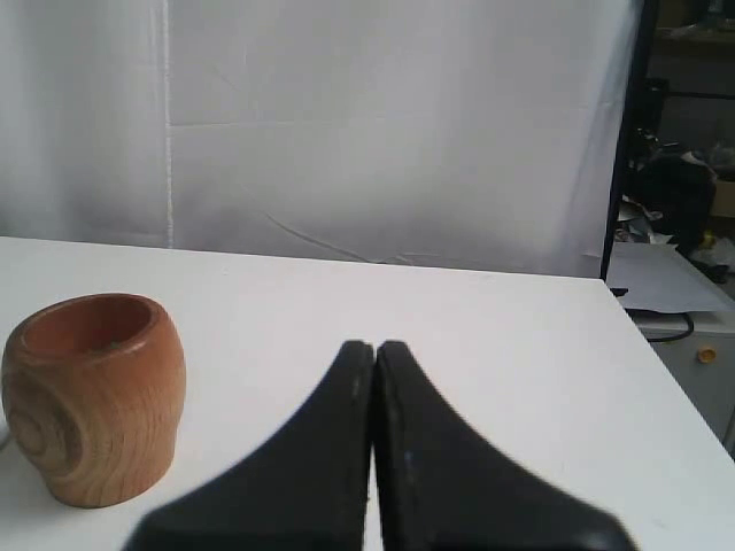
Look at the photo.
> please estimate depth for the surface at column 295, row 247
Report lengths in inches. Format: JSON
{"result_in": 32.7}
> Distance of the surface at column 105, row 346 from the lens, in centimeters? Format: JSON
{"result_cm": 38.8}
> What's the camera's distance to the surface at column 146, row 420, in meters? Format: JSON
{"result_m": 0.336}
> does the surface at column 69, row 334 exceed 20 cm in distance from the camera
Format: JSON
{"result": true}
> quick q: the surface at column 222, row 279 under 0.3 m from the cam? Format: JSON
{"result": false}
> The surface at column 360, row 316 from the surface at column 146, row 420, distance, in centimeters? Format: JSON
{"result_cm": 28.5}
